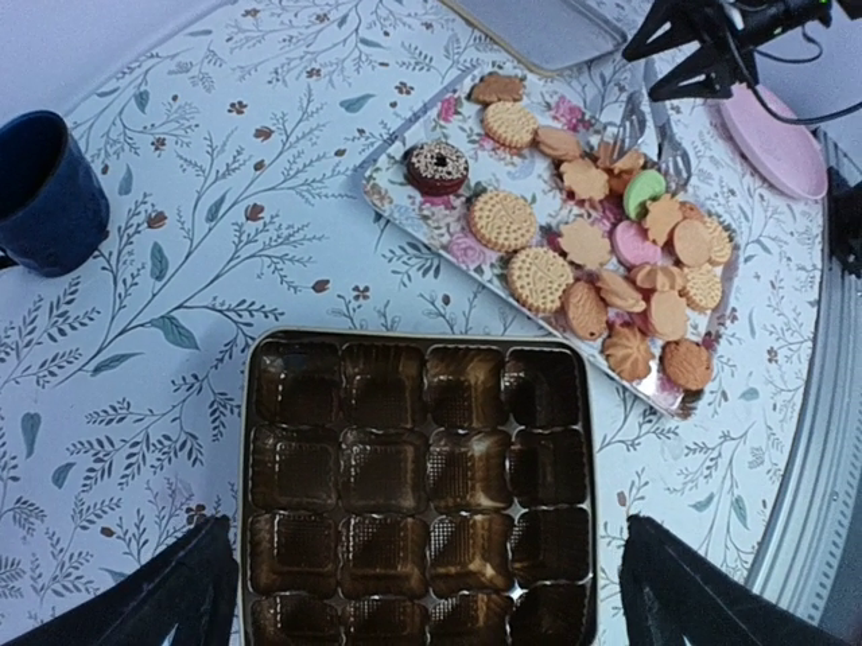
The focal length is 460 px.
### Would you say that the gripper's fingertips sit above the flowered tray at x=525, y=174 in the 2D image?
no

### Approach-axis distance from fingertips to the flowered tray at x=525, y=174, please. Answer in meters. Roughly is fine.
0.30 m

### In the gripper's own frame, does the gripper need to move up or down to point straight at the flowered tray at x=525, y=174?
up

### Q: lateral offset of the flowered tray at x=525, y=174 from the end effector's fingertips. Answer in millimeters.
77 mm right

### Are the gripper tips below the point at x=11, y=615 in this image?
no

